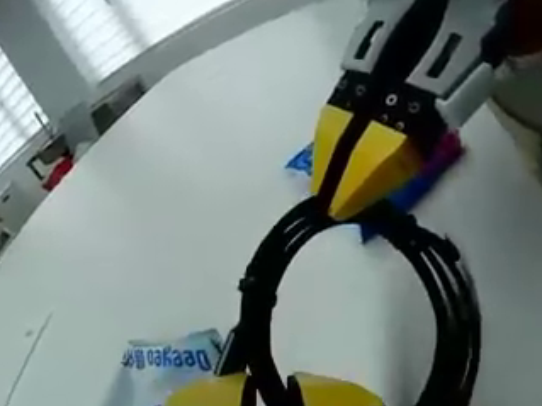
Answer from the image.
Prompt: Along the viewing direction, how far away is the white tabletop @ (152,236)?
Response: 43 centimetres from the camera.

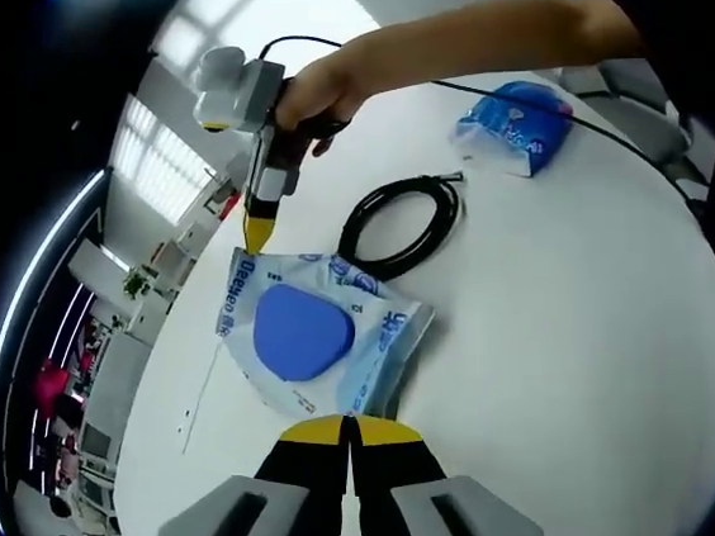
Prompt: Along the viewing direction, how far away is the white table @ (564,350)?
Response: 11 centimetres from the camera.

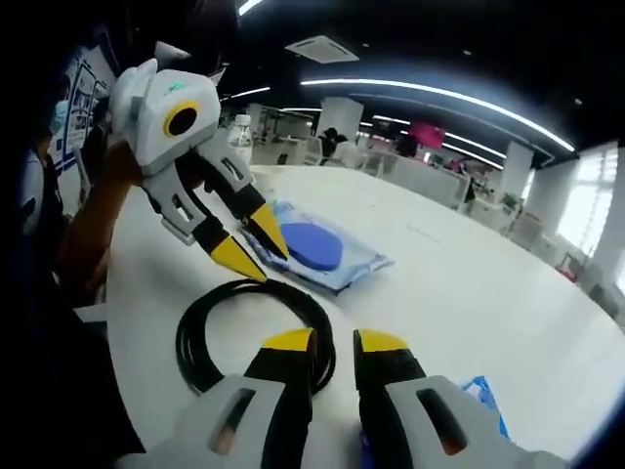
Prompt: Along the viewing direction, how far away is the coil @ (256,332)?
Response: 16 centimetres from the camera.

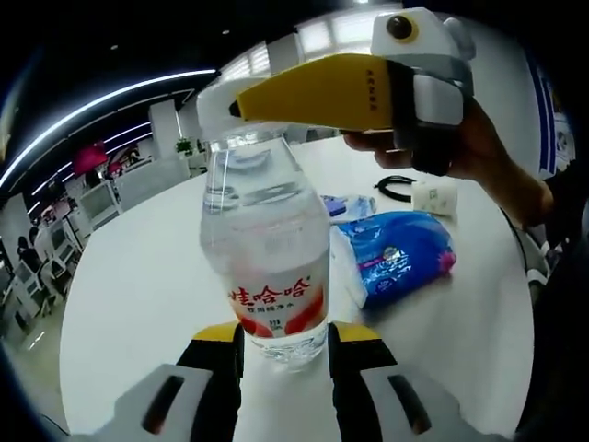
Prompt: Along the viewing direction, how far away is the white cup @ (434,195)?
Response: 26 centimetres from the camera.

